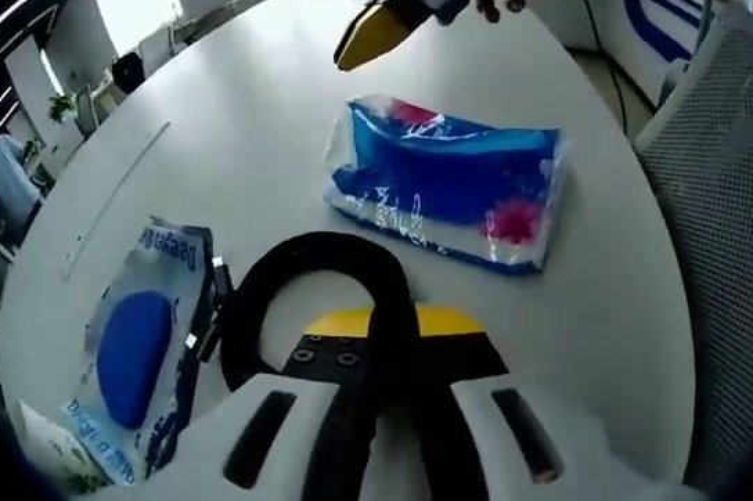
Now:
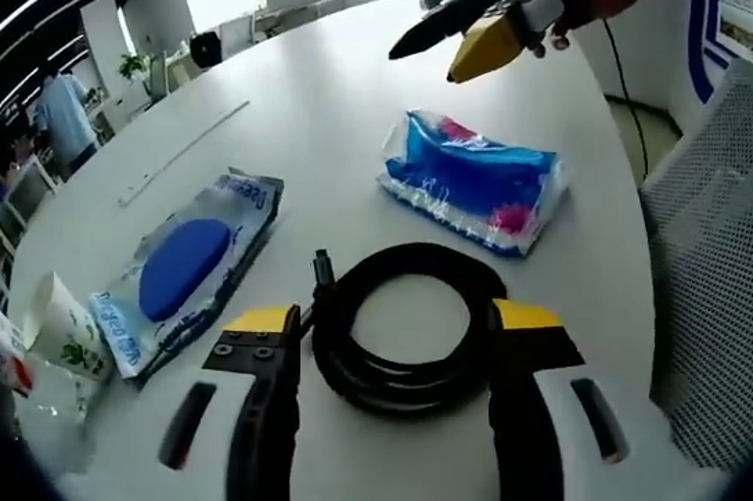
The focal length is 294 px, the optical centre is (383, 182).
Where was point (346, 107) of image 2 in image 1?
[274, 108]
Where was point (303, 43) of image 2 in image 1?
[223, 45]
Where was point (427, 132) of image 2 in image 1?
[377, 124]
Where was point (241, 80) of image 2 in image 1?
[161, 100]
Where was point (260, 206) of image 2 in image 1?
[193, 267]
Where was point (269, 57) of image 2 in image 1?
[188, 67]
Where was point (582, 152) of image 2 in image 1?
[564, 117]
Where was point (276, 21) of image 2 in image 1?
[194, 28]
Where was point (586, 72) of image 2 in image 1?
[537, 24]
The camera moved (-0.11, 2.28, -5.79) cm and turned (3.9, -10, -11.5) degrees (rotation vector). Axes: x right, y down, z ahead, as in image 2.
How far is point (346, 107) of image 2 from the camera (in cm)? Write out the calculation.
Match in image 1: (274, 108)
Lens distortion: too large to triangulate
Estimated depth ≈ 38.0 cm
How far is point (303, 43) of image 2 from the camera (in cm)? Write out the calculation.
Match in image 1: (223, 45)
Lens distortion: too large to triangulate
Estimated depth ≈ 80.7 cm
